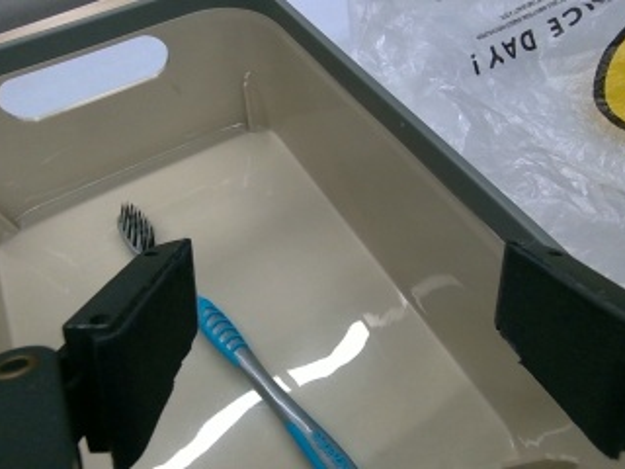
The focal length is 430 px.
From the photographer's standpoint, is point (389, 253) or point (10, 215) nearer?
point (389, 253)

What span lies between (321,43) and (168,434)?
177 millimetres

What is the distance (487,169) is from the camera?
250mm

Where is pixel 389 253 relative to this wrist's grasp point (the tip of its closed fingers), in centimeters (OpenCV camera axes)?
(2.7, 0.1, 9.1)

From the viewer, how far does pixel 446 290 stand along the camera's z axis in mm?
175

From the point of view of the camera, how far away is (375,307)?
0.676ft

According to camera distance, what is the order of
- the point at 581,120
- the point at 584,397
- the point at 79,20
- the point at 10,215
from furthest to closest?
the point at 581,120 > the point at 10,215 > the point at 79,20 > the point at 584,397

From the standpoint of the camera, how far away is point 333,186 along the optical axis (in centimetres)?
22.9

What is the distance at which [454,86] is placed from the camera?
289mm

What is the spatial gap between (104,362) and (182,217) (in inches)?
7.18

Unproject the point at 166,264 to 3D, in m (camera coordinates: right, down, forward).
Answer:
(-0.029, 0.006, 0.084)

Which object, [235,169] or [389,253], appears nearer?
[389,253]

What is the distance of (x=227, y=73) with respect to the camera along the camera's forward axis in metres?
0.241

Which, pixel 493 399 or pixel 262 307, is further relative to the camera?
pixel 262 307

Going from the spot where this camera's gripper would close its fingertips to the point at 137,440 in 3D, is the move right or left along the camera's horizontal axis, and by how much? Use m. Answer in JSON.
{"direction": "left", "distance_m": 0.039}

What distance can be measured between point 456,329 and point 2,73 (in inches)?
9.26

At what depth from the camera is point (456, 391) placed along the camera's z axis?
7.22 inches

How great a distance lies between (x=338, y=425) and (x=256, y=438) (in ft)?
0.113

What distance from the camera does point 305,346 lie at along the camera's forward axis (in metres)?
0.196

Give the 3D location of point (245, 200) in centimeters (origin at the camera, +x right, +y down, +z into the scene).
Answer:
(-3.9, -2.0, 24.4)

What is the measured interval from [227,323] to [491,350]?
114mm

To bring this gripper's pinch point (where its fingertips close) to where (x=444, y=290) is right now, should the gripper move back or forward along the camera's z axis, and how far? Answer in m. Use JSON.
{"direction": "forward", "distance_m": 0.064}

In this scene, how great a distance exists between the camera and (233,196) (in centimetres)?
24.6

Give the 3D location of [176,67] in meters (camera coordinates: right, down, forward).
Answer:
(-0.073, -0.090, 0.229)

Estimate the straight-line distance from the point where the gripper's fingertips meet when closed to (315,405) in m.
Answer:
0.095

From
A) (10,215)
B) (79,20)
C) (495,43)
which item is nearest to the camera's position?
(79,20)

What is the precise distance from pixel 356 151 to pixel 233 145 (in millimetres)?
105
